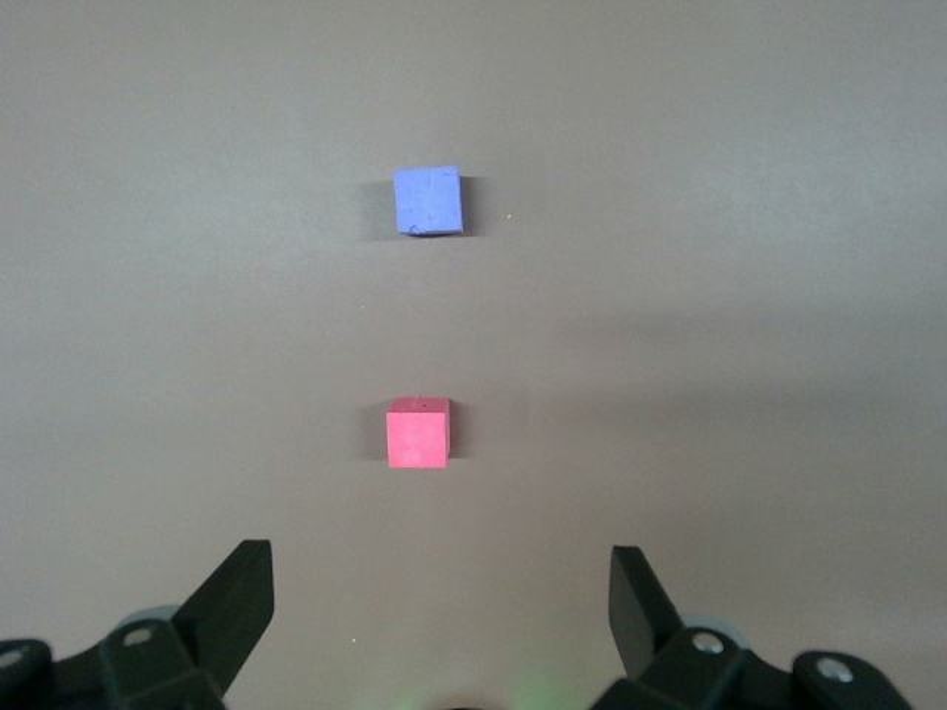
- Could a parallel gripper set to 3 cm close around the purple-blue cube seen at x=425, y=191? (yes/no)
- No.
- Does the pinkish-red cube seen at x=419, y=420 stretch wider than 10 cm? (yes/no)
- No.
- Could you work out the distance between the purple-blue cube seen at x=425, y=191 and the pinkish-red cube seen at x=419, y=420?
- Roughly 225 mm.
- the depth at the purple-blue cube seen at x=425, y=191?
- Roughly 543 mm.
